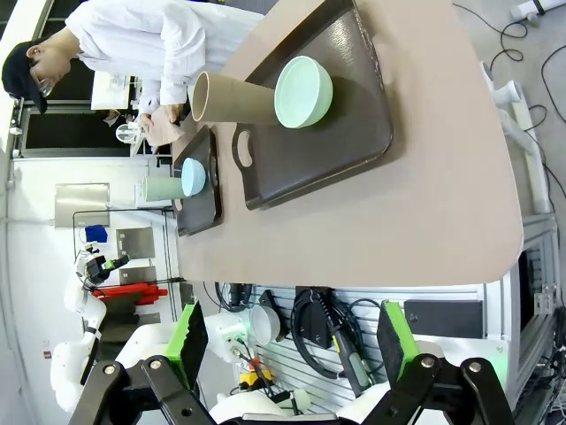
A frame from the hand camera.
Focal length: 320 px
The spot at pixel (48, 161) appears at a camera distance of 132.6 in.
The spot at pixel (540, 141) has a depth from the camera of 32.7 in.
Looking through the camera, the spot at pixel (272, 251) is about 25.6 in away.
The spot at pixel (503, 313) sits 15.4 in from the camera.
